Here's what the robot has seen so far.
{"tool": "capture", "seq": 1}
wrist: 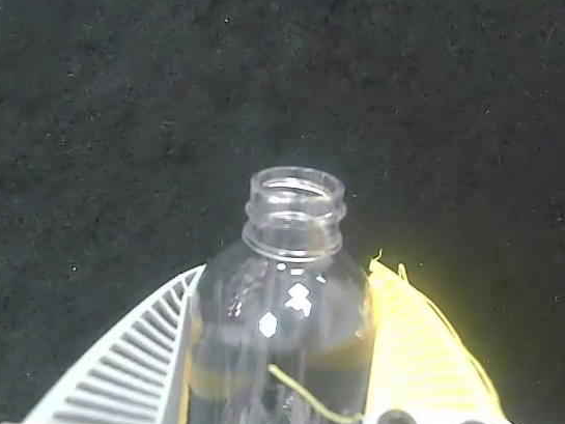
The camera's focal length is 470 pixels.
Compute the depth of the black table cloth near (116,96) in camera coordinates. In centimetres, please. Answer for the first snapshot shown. That's 19.5 centimetres.
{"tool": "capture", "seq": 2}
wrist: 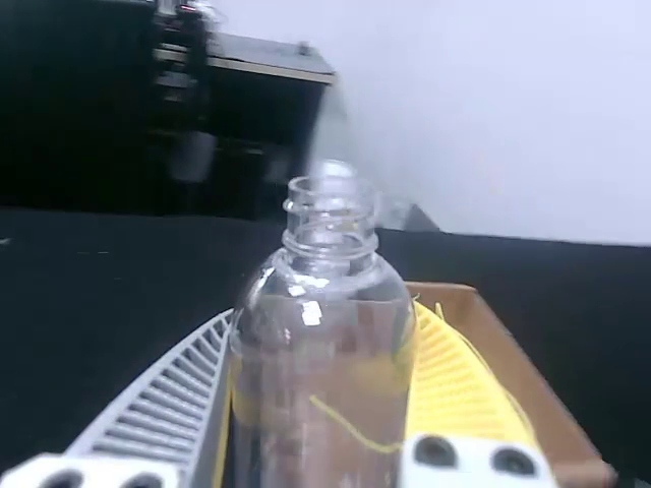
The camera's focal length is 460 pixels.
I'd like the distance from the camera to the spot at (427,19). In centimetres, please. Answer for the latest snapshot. 149.6 centimetres or so.
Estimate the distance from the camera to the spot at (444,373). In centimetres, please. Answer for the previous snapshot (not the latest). Somewhere near 9.3 centimetres.
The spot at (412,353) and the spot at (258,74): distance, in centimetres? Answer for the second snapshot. About 178.5 centimetres.
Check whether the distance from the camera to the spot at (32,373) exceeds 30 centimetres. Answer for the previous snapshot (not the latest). no
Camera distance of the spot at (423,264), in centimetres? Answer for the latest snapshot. About 48.2 centimetres from the camera.
